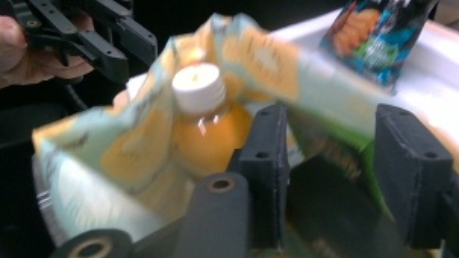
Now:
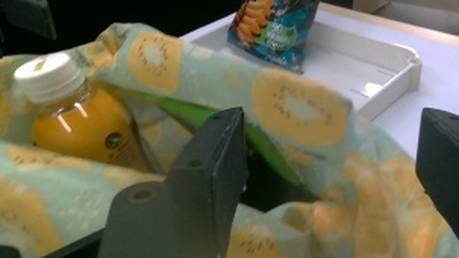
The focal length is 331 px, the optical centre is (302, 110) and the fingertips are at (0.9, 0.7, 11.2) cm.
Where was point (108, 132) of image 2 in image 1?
[236, 147]
